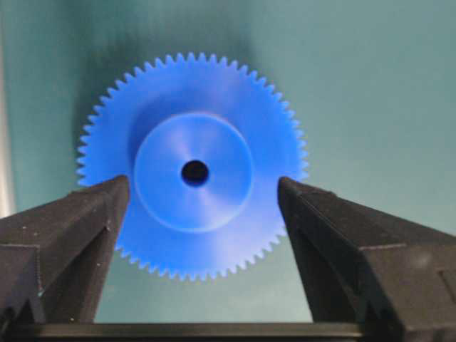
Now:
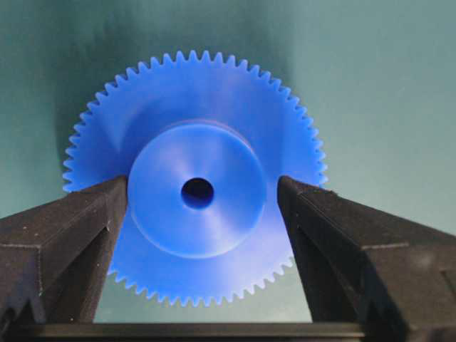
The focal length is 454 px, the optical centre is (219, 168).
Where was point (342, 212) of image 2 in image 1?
on the gripper
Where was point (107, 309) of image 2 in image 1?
[112, 287]
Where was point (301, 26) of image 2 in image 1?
[283, 33]
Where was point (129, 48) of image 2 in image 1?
[136, 52]
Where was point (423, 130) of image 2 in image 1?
[390, 122]
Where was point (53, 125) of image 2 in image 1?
[69, 118]
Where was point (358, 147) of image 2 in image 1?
[335, 137]
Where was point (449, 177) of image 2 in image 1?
[415, 164]
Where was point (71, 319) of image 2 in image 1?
on the gripper
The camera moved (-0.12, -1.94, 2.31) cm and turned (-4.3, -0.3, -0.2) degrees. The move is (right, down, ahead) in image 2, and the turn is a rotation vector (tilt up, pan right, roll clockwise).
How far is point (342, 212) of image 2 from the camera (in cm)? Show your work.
Same point in image 1: it moves with the camera, so can't triangulate
Depth by eye ≈ 11.8 cm
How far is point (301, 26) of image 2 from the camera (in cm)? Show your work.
Same point in image 1: (283, 33)
Lens distortion: small
With the camera's turn undone = (283, 33) rotated by (4.3, 0.3, 0.2) degrees = (288, -5)
Parallax in y = -5 − 26 = -31 px
Pixels from centre = -5 − 168 = -173 px
Depth = (focal length × move down − pixels from centre × move ahead) / parallax = (454 × (-1.94) − (-173) × 2.31) / (-31) = (-880.76 − (-399.63)) / (-31) = -481.13 / (-31) = 15.5 cm
